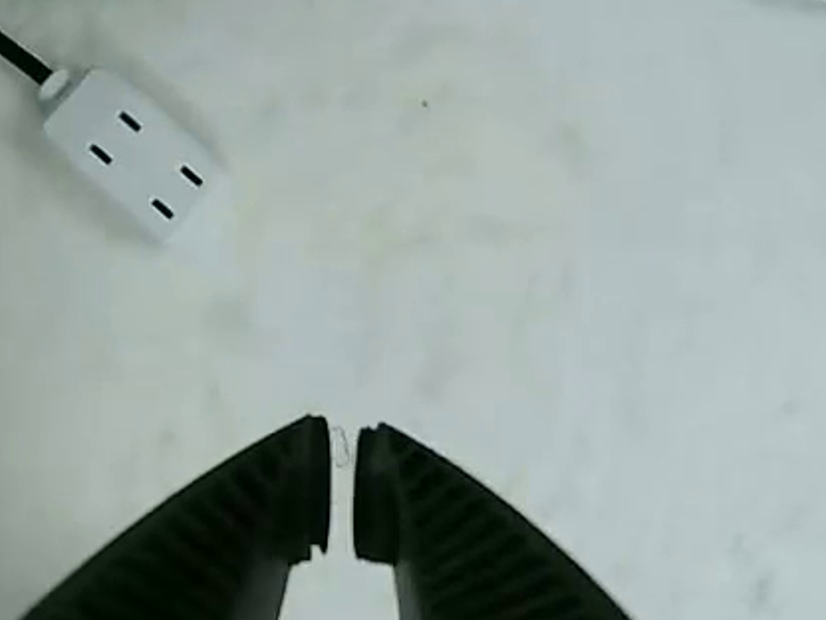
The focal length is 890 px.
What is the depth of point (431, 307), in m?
0.283
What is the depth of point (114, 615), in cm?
9.3
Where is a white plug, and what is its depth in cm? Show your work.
Pixel: (118, 138)
Opposite edges: (50, 77), (195, 207)
Size in pixels = √((195 − 50)² + (207 − 77)²) = 195 px
Real size ≈ 5.5 cm
Depth = focal length × real size ÷ size in pixels = 890 × 5.5 ÷ 195 = 25.1 cm
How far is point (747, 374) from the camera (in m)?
0.304
